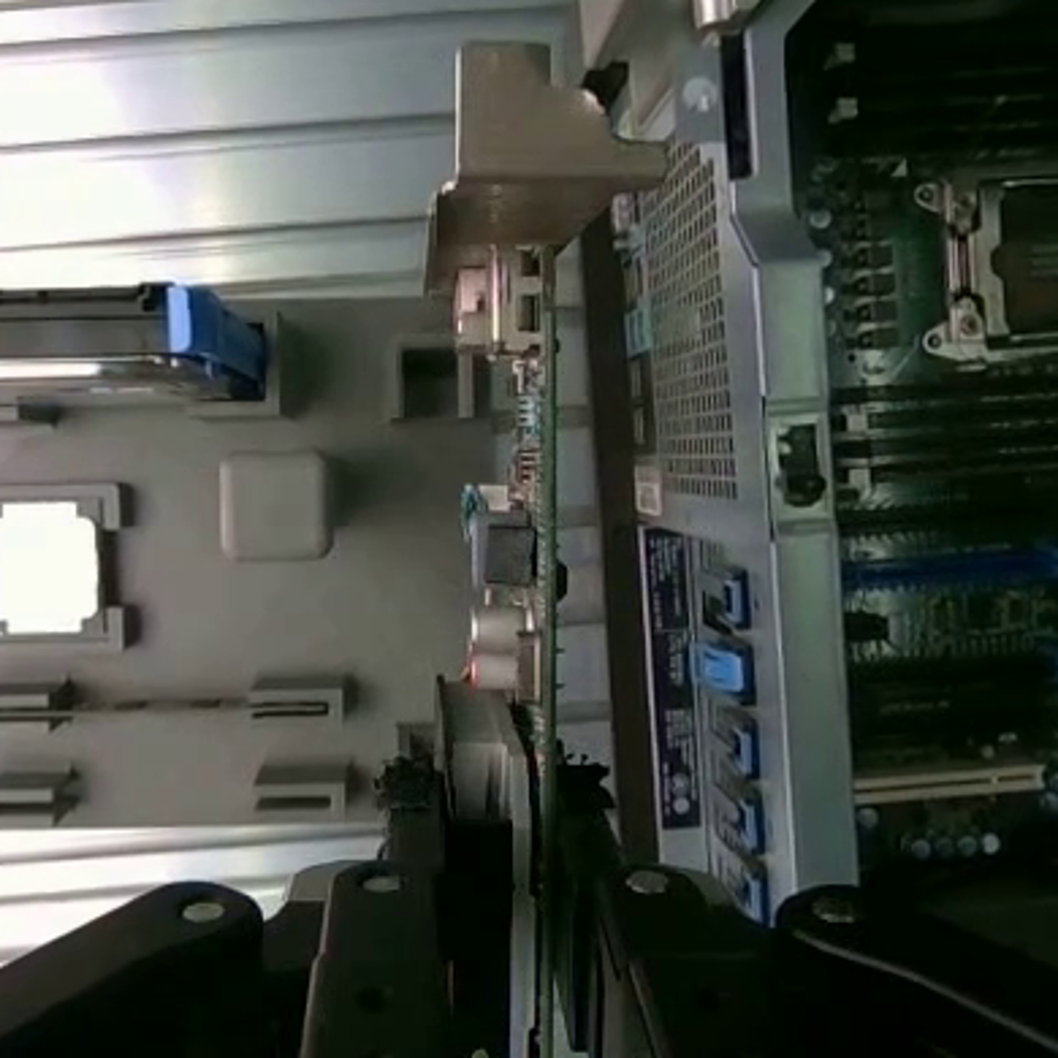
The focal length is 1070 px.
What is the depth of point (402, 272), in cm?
42.5
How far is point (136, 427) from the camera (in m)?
0.420
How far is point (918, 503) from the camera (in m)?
0.410
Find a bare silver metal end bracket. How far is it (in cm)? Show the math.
Pixel: (541, 164)
Endpoints: (457, 168), (663, 168)
Span in pixels = 663 - 457 = 206 px
Real span ≈ 2.4 cm
Distance = focal length * real span / span in pixels = 1070 * 2.4 / 206 = 12.5 cm
